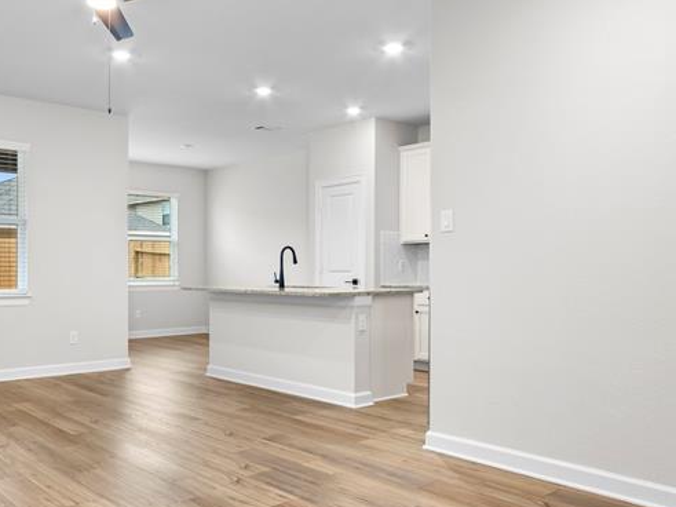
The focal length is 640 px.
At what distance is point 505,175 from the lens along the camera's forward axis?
3458 mm

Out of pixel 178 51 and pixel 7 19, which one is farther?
pixel 178 51

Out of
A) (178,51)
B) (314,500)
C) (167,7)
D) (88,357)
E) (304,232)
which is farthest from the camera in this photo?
(304,232)

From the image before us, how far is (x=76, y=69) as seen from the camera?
491cm

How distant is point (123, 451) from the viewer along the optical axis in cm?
346

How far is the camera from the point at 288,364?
526 cm

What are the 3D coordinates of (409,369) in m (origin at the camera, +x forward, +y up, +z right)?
(5.35, -0.96, 0.56)

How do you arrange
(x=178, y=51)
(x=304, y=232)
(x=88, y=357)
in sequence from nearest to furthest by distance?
(x=178, y=51)
(x=88, y=357)
(x=304, y=232)

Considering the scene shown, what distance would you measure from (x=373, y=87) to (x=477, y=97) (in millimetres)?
2377

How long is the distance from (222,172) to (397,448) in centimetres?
705

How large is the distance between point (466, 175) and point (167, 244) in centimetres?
704

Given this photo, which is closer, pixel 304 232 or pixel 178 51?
pixel 178 51

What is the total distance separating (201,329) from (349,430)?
651 centimetres

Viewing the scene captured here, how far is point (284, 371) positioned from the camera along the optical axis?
5288 mm

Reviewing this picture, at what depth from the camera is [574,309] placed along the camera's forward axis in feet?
10.5

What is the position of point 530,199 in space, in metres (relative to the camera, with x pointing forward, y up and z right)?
(3.37, 0.27, 0.95)

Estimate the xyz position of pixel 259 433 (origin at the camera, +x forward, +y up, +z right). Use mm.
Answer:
(3958, -1130, -508)

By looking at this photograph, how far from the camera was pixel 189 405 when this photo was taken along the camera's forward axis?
15.3ft

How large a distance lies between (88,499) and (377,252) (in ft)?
15.6

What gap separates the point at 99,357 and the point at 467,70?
14.8 ft

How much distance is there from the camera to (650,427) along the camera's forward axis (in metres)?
2.97

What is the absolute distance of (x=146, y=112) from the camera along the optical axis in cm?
641

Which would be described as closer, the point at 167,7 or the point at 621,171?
the point at 621,171
